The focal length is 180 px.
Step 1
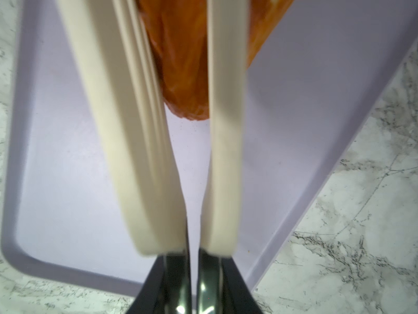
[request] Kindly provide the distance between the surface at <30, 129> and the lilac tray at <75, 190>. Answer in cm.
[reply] 5.9
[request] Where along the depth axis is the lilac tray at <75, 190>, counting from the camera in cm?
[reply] 15.6
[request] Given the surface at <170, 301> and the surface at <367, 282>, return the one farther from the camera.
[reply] surface at <367, 282>
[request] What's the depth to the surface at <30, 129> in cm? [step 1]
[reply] 13.3
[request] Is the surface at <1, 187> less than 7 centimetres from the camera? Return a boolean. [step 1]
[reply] false
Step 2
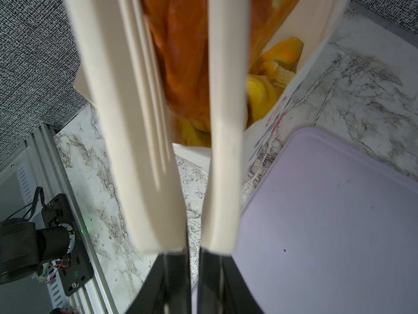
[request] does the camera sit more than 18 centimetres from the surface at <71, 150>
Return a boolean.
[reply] true
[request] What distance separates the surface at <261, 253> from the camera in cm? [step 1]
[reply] 21.6
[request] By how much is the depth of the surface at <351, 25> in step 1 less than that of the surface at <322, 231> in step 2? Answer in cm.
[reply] 14.9
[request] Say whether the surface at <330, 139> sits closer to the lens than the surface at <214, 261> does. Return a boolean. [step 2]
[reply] false
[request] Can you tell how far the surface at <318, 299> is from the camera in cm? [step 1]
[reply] 26.7
